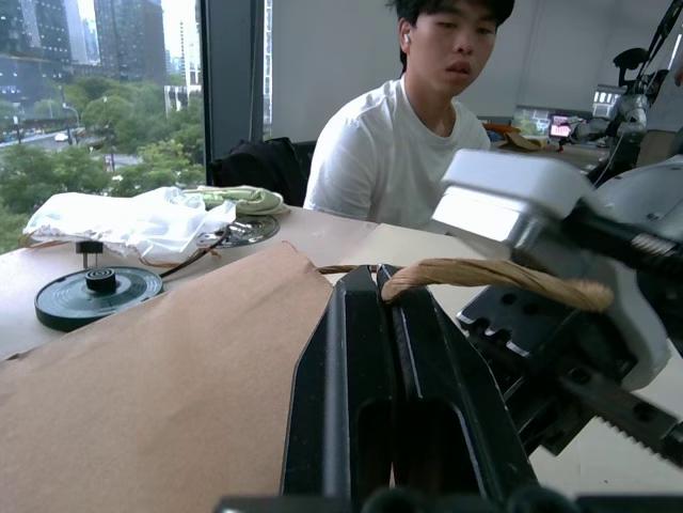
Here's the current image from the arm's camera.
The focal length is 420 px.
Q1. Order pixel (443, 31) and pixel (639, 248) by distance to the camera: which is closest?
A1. pixel (639, 248)

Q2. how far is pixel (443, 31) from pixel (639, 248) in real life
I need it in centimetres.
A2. 76.7

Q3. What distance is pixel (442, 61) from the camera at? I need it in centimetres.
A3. 77.2

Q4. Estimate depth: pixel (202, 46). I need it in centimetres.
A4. 110.3

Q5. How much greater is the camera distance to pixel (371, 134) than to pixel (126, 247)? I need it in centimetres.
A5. 34.5

